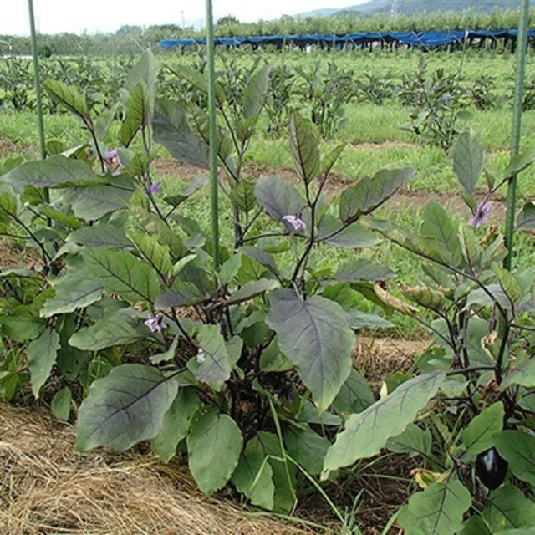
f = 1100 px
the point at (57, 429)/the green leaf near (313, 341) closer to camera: The green leaf near (313, 341).
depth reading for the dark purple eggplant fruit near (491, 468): 2.10 m.
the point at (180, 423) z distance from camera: 2.33 m.
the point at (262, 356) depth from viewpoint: 2.40 m.
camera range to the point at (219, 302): 2.35 m.
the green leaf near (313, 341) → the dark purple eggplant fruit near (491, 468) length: 0.42 m.
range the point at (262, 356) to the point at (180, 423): 0.23 m.
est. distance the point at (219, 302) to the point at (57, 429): 0.62 m.
